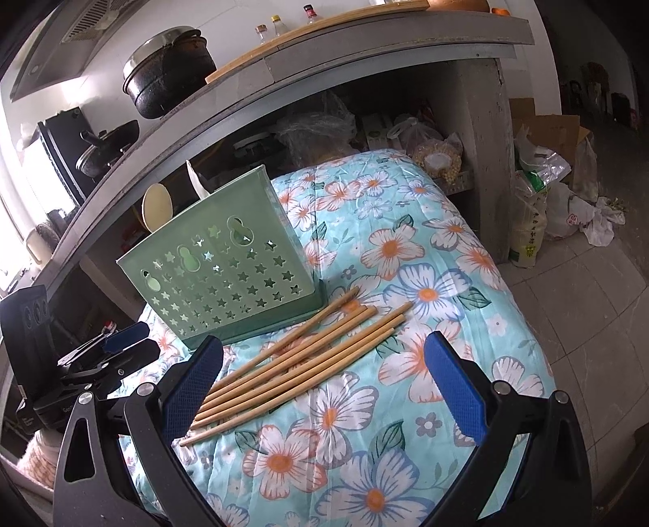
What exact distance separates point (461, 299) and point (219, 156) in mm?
972

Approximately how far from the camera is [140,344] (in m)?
0.15

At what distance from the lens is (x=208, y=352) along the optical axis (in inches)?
3.74

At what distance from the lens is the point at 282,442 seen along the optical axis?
0.16m

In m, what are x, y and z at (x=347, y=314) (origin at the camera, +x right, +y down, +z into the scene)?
(0.023, 0.043, 0.224)

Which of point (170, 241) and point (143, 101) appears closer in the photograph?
point (170, 241)

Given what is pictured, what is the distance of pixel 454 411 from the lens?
0.233 feet

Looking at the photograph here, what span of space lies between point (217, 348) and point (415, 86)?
35.55 inches

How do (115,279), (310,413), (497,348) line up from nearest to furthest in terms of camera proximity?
(497,348)
(310,413)
(115,279)

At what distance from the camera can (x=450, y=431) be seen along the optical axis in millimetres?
119

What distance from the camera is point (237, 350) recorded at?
0.24 meters

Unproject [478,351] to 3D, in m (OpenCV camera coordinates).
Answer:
(0.114, 0.061, 0.149)

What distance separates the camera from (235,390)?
0.20m

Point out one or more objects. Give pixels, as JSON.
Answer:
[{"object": "grey counter", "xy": [365, 53]}, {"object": "black pot", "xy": [170, 69]}]

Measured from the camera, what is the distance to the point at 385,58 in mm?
339

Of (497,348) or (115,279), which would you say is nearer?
(497,348)

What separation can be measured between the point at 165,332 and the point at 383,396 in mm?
299

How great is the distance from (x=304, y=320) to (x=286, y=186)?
286 millimetres
